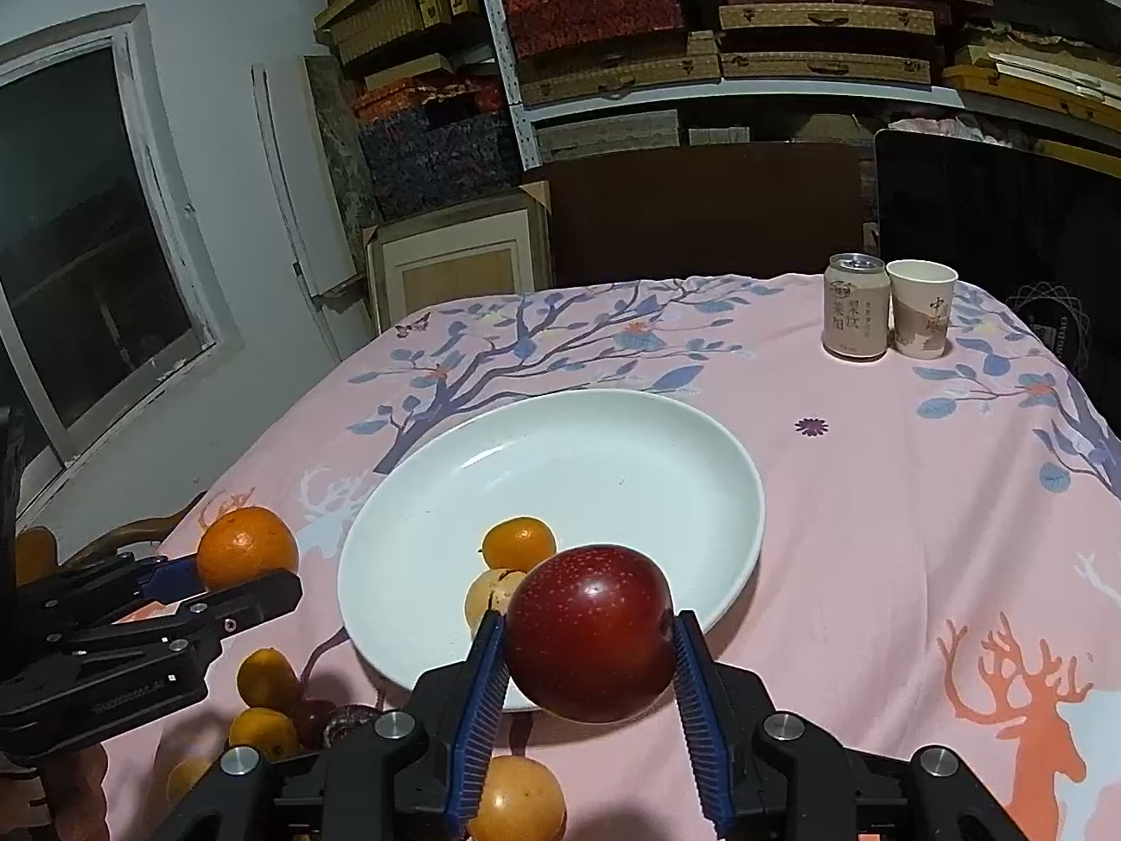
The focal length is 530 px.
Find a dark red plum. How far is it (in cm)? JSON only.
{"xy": [590, 632], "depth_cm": 10.1}
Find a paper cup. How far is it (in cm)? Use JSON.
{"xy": [922, 307], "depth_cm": 39.8}
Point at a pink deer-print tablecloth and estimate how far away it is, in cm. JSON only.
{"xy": [977, 551], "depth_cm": 24.1}
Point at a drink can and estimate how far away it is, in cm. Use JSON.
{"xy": [855, 305], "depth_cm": 41.5}
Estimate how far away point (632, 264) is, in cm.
133.0
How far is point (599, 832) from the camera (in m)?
0.189
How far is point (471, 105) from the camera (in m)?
1.367
